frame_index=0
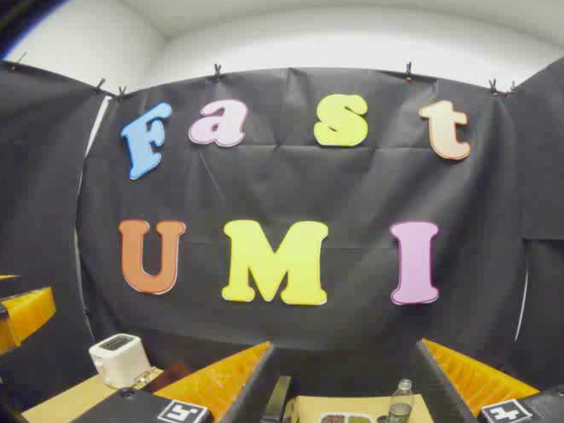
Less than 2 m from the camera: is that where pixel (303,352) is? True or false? true
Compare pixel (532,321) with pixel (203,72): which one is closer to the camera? pixel (532,321)
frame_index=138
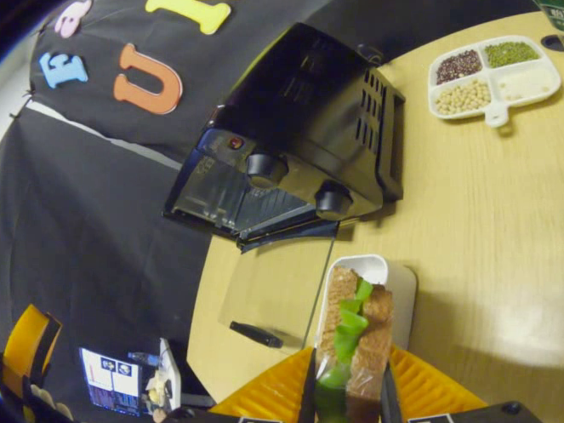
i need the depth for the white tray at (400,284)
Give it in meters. ~0.184 m
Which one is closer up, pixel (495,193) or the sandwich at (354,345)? the sandwich at (354,345)
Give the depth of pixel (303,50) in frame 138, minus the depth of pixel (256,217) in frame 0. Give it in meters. -0.619 m
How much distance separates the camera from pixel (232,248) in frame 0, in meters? ~0.864 m
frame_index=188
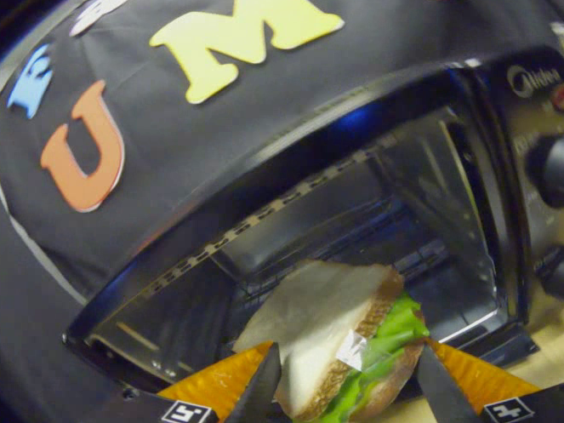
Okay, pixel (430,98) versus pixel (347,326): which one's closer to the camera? pixel (430,98)
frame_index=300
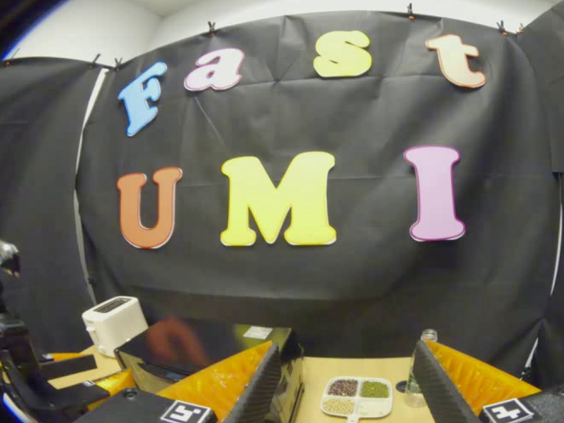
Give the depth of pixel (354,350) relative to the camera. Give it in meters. ~0.664 m
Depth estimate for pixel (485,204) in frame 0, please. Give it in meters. ~0.706 m
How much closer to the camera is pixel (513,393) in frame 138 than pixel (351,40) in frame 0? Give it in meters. 0.900 m
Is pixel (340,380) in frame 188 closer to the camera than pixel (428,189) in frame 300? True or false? true
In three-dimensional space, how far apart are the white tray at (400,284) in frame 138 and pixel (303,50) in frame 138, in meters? ~0.278 m
